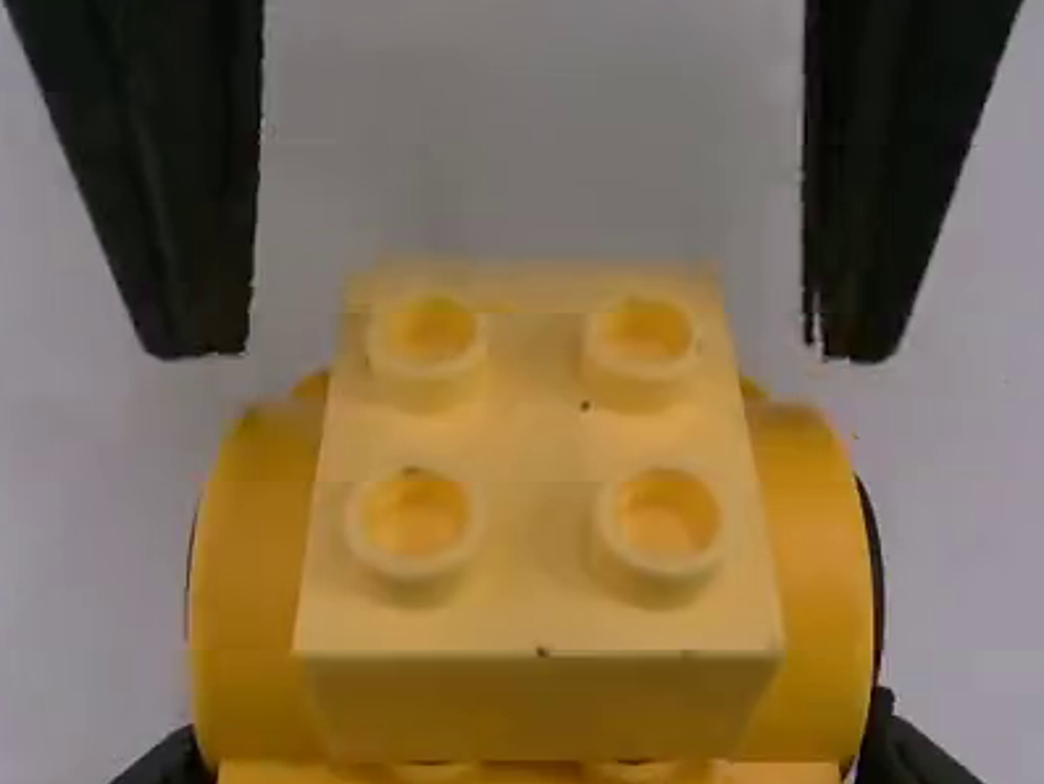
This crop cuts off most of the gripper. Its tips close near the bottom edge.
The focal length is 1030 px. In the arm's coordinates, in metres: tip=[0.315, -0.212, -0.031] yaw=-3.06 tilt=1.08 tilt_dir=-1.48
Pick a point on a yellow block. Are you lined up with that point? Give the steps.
Yellow block: at (540, 569)
Spot straight below the gripper: (540, 779)
Error right in the image ≈ 0.001 m
Error up in the image ≈ 0.006 m
Image right, in the arm's axes = (cos(yaw), sin(yaw)) = (cos(-3.06), sin(-3.06)) = (-0.997, -0.082)
Image up, in the arm's axes = (-sin(yaw), cos(yaw)) = (0.082, -0.997)
Move = error right · image right + error up · image up = 0.001 · (-0.997, -0.082) + 0.006 · (0.082, -0.997) = (-0.001, -0.006) m
New position = tip + move = (0.315, -0.212) + (-0.001, -0.006) = (0.314, -0.218) m
Distance to move = √((-0.001)² + (-0.006)²) = 0.006 m
Lined up (within 0.02 m)? 0.006 < 0.02, so yes
